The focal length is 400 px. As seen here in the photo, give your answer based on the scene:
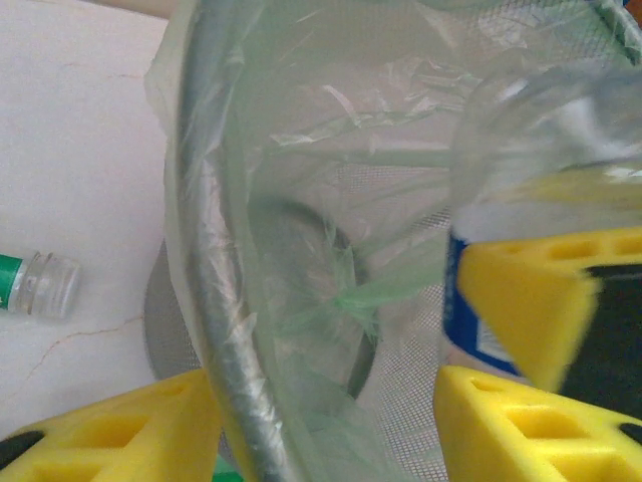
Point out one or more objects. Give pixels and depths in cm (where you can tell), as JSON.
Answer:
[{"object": "bin", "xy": [211, 301], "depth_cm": 6.8}, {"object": "clear bottle", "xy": [479, 346]}]

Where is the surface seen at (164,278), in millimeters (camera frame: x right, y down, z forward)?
(-125, 30, 312)

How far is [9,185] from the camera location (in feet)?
0.929

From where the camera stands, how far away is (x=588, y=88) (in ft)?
0.661

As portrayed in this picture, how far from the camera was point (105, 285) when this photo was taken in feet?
0.972

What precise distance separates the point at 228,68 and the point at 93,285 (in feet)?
0.891

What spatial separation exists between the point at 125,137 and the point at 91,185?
0.053 metres

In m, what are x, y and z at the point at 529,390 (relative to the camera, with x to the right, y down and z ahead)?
(0.041, 0.029, 0.076)

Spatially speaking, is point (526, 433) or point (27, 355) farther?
point (27, 355)

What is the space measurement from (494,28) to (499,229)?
0.099m

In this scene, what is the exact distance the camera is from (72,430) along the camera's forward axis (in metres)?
0.064

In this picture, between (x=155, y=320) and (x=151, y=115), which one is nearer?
(x=155, y=320)

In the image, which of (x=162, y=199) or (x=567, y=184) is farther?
(x=162, y=199)

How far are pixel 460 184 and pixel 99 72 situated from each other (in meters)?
0.314

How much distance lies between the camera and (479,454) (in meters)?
0.068

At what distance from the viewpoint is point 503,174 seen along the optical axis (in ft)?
0.760

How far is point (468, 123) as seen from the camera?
0.727 feet

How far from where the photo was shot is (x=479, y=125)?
8.70 inches
